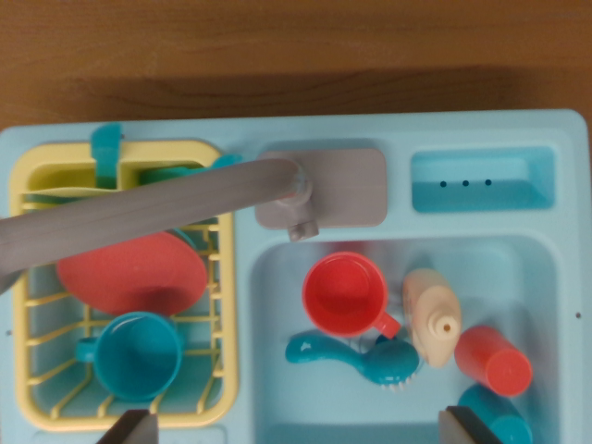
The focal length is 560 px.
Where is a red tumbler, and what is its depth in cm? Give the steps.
Location: (492, 361)
Edges: (481, 382), (506, 341)
Span in pixels = √((506 − 481)² + (382 − 341)²) = 48 px
Physical span ≈ 3.4 cm
Depth = focal length × physical span / span in pixels = 560 × 3.4 / 48 = 39.7 cm
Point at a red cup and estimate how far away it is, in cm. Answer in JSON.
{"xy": [347, 293], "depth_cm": 42.6}
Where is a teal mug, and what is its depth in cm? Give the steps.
Location: (139, 356)
Edges: (112, 321), (158, 395)
Span in pixels = √((158 − 112)² + (395 − 321)²) = 87 px
Physical span ≈ 5.9 cm
Depth = focal length × physical span / span in pixels = 560 × 5.9 / 87 = 38.0 cm
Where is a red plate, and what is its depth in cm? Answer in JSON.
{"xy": [129, 273], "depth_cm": 39.9}
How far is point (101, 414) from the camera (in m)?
0.359
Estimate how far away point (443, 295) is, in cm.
35.0
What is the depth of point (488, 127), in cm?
36.6
